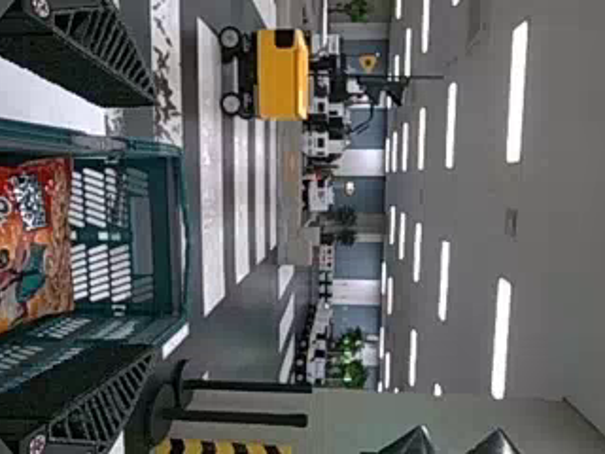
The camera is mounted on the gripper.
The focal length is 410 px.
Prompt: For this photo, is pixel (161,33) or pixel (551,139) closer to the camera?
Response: pixel (161,33)

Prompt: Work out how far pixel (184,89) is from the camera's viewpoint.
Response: 2.74 meters

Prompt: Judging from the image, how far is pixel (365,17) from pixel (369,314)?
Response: 9.65 meters

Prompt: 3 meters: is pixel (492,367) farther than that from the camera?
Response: yes

